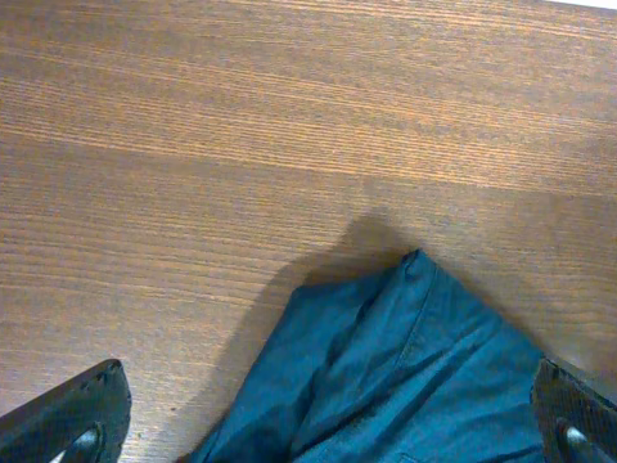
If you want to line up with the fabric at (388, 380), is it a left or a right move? Right.
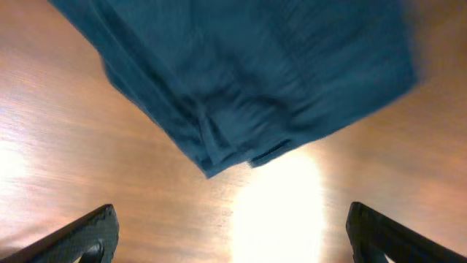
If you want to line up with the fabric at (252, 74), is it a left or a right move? Right.
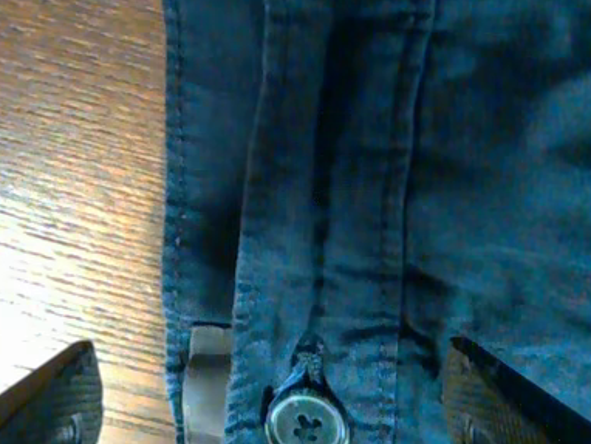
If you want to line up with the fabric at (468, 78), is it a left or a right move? Right.
